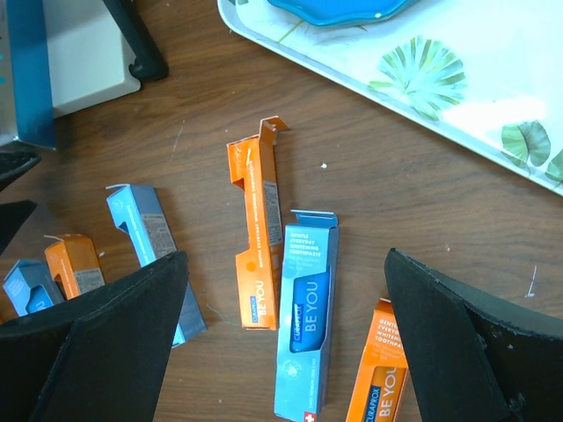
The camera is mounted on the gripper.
If the tray at (468, 68) were pushed to the right in the image, would it end up nearer the photo's centre? Answer in JSON. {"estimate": "no"}
Nudging the orange toothpaste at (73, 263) sideways with fingers on its right side in the camera's view: toward the gripper or away from the gripper? Answer in JSON. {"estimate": "away from the gripper"}
If a marble started at the orange toothpaste and rolled straight toward the right edge of the photo, would it cross the photo's centre line? Answer in JSON. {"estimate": "yes"}
